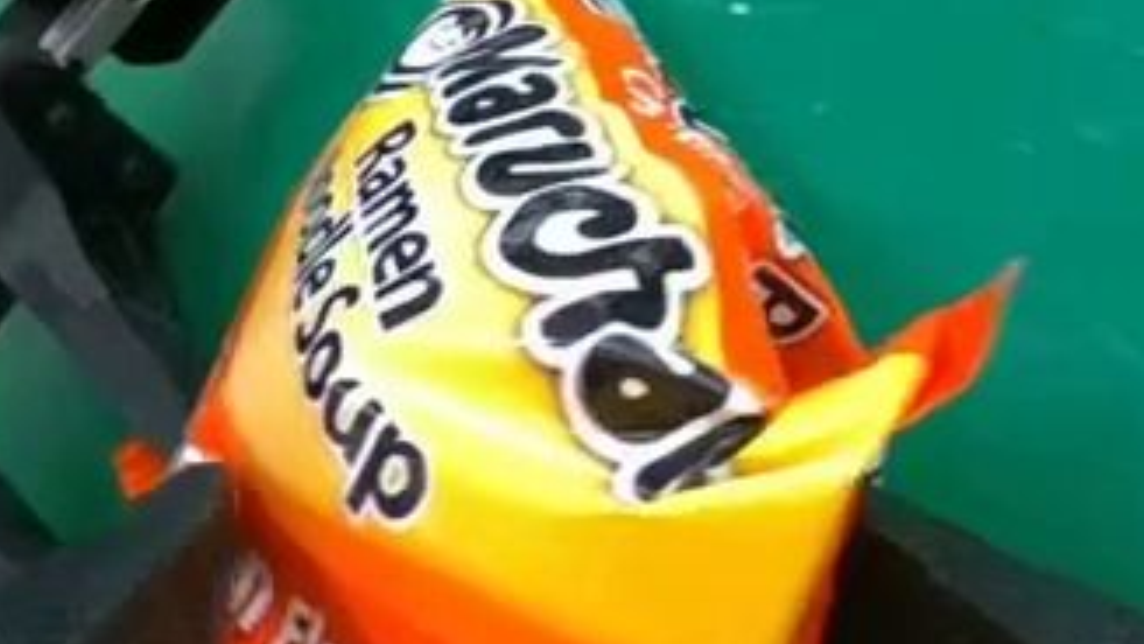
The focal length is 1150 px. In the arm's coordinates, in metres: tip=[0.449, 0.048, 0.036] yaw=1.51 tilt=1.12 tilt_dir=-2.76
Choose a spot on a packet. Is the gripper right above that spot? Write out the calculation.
Packet: at (537, 411)
Spot straight below the gripper: (532, 531)
Error right in the image ≈ 0.014 m
Error up in the image ≈ 0.000 m
Image right, in the arm's axes = (cos(yaw), sin(yaw)) = (cos(1.51), sin(1.51)) = (0.061, 0.998)
Image up, in the arm's axes = (-sin(yaw), cos(yaw)) = (-0.998, 0.061)
Move = error right × image right + error up × image up = 0.014 × (0.061, 0.998) + 0.000 × (-0.998, 0.061) = (0.001, 0.014) m
New position = tip + move = (0.449, 0.048) + (0.001, 0.014) = (0.450, 0.062) m
Length of the move = √(0.001² + 0.014²) = 0.014 m
Lined up (within 0.02 m)? 0.014 < 0.02, so yes
